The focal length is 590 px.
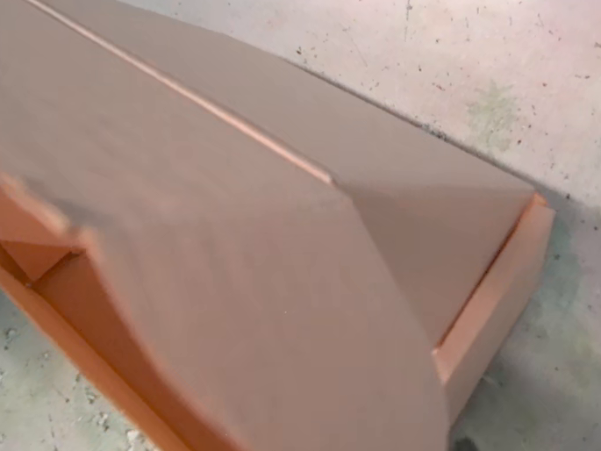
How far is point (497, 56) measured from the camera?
9.71 inches

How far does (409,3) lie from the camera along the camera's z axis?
0.28 meters

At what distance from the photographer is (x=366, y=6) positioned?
0.28m

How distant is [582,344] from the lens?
0.606ft

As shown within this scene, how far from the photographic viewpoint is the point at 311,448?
69 millimetres

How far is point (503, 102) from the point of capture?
9.23 inches
